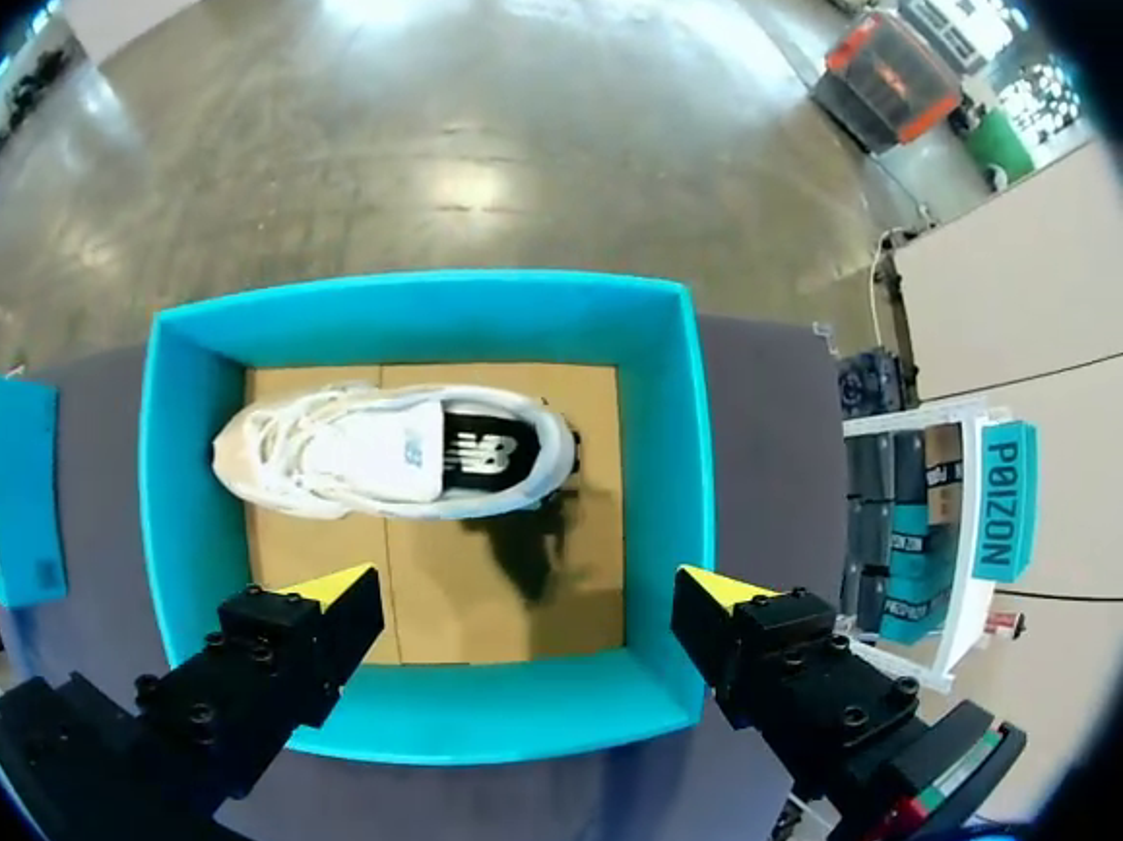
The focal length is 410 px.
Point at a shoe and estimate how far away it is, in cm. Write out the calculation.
Position in the image: (439, 450)
Opposite edges: (394, 390), (394, 516)
Size in pixels = 516 − 390 = 126 px
True size ≈ 7.9 cm
Distance from the camera = focal length × true size ÷ size in pixels = 410 × 7.9 ÷ 126 = 25.7 cm
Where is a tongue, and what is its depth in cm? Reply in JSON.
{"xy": [383, 452], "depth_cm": 24.3}
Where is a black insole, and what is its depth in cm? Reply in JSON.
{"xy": [491, 452], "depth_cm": 30.2}
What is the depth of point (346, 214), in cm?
115.7
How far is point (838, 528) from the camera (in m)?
0.396
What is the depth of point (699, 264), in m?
1.312
